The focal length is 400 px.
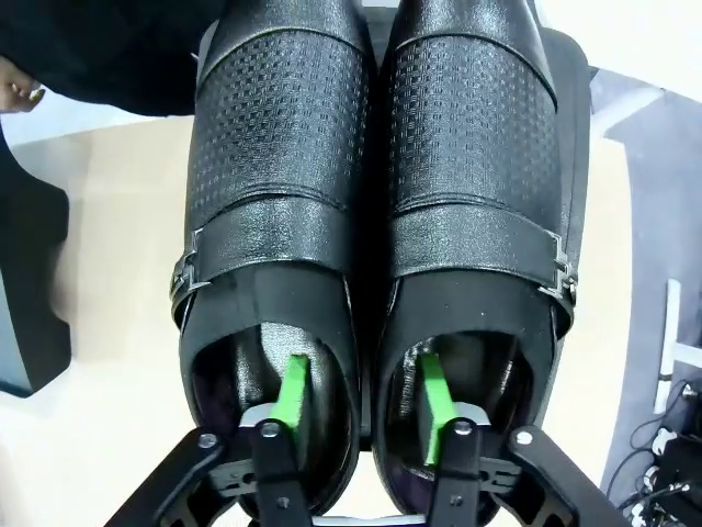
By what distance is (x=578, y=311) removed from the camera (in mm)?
285

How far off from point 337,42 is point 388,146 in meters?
0.043

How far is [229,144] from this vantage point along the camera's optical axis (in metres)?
0.122

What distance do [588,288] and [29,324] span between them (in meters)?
0.465

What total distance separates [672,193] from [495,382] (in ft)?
4.928

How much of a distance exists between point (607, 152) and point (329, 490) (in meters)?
0.334

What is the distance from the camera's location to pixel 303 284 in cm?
11.2

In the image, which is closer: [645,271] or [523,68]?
[523,68]

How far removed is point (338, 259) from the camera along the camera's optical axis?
0.388 ft

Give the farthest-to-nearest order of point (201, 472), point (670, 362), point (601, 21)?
point (670, 362)
point (601, 21)
point (201, 472)

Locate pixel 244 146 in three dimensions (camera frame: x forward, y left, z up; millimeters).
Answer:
(120, 35, 40)

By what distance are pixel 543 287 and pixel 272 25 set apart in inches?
4.94

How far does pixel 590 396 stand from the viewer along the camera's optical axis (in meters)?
0.285

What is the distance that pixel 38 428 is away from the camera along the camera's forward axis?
12.16 inches

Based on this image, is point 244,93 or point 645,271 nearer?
point 244,93

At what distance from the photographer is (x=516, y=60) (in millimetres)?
120

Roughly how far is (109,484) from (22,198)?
282 mm

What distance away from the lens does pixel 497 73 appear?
11.7cm

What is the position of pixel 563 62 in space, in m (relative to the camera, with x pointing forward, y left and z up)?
(0.181, -0.120, 0.119)

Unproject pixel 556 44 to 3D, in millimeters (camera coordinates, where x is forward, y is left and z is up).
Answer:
(179, -117, 129)

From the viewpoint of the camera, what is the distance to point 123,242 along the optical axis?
303mm

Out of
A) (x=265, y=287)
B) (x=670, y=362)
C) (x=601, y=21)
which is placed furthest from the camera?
(x=670, y=362)

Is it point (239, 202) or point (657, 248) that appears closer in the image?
point (239, 202)
